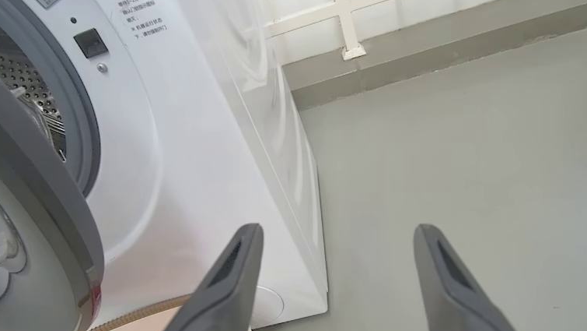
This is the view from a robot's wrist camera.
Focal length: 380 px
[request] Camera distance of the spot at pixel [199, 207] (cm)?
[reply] The spot at pixel [199, 207] sits about 43.7 cm away.
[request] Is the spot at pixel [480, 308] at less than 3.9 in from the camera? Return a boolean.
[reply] true
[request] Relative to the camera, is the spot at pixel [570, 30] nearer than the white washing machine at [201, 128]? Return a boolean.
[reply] false
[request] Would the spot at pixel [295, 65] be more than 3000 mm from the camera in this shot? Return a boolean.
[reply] false
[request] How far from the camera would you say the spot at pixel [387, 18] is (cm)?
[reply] It's roughly 121.3 cm from the lens.
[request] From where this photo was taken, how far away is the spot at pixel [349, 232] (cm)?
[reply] About 68.9 cm.
